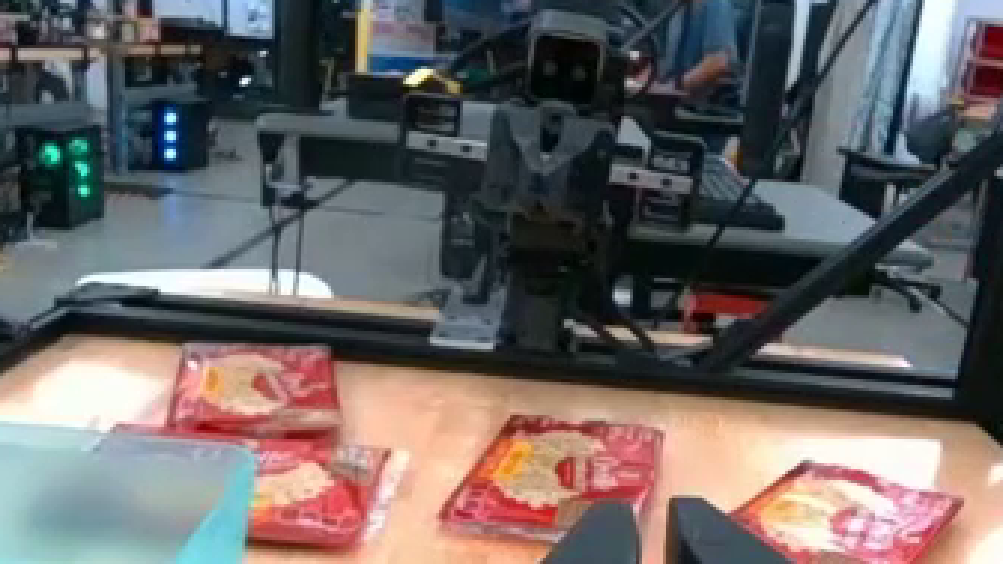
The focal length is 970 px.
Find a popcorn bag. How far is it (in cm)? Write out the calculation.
Position in the image: (562, 467)
Opposite edges: (473, 471), (652, 488)
Size in pixels = sqrt((652 - 473)^2 + (488 - 471)^2) = 180 px
Actual size: about 10.5 cm
Depth = focal length * actual size / size in pixels = 970 * 10.5 / 180 = 56.6 cm
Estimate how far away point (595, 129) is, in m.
0.573
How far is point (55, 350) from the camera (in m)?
0.712
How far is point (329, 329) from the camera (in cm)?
78.4
